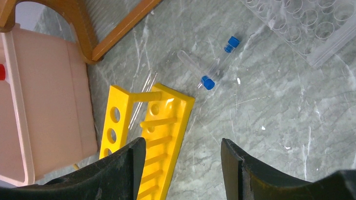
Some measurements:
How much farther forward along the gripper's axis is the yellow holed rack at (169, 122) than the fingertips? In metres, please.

0.112 m

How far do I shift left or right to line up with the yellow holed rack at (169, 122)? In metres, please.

Left by 0.027 m

